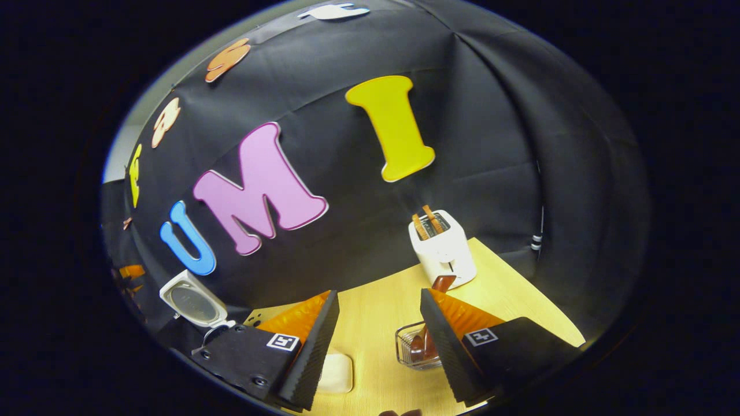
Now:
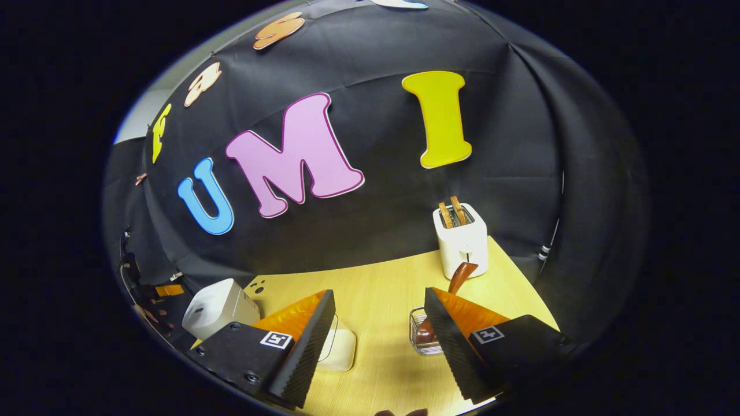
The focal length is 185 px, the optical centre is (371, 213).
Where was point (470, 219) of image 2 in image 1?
[446, 226]
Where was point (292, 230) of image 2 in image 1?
[272, 264]
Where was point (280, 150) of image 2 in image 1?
[241, 187]
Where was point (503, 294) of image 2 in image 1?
[499, 296]
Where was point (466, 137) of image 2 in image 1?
[426, 141]
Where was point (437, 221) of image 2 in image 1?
[412, 234]
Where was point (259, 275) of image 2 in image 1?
[254, 310]
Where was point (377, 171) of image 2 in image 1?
[339, 194]
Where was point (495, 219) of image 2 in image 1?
[476, 219]
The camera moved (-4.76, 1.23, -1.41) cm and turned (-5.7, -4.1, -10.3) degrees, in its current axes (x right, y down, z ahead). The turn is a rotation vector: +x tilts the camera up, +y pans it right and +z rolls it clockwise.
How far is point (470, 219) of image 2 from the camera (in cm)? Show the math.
In image 1: (446, 226)
Lens distortion: too large to triangulate
Depth ≈ 43.6 cm
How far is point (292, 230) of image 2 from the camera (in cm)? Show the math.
In image 1: (272, 264)
Lens distortion: too large to triangulate
Depth ≈ 57.7 cm
